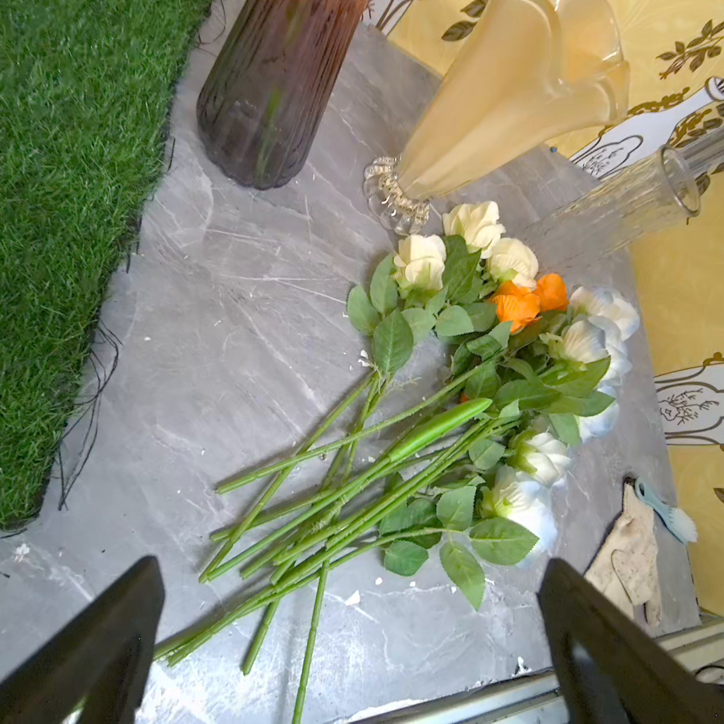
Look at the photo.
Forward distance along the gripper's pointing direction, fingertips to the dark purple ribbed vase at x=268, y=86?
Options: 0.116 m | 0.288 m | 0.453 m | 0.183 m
0.288 m

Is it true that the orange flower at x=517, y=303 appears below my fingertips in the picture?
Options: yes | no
no

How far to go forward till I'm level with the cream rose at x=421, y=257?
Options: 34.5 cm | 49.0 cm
34.5 cm

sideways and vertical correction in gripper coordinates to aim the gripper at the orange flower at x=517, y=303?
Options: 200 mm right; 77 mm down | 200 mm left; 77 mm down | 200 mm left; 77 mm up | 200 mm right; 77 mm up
200 mm right; 77 mm down

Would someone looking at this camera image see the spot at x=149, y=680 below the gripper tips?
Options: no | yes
yes

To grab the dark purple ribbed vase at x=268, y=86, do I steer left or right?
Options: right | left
left

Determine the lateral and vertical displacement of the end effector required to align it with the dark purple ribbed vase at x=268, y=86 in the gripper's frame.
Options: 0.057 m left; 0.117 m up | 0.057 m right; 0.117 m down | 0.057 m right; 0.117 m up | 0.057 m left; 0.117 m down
0.057 m left; 0.117 m up

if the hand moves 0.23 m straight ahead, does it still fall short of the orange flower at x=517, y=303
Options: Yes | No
Yes

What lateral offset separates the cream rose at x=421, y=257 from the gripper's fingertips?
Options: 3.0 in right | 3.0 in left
3.0 in right

